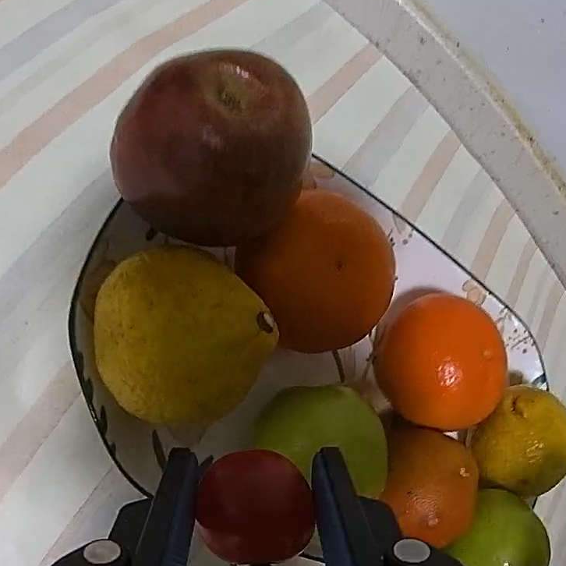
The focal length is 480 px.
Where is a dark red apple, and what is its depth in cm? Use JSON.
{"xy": [210, 145], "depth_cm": 12.2}
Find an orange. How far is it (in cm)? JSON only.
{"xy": [440, 359], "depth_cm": 18.8}
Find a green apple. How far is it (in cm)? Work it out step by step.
Position in the image: (302, 419)
Edges: (258, 418), (387, 448)
Span in pixels = √((387 - 258)² + (448 - 418)²) = 132 px
Physical span ≈ 4.8 cm
Distance from the camera = focal length × physical span / span in pixels = 480 × 4.8 / 132 = 17.5 cm
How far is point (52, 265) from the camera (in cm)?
17.7
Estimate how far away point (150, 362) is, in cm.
13.2
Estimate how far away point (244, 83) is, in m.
0.123
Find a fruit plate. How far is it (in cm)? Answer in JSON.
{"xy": [137, 444], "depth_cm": 16.2}
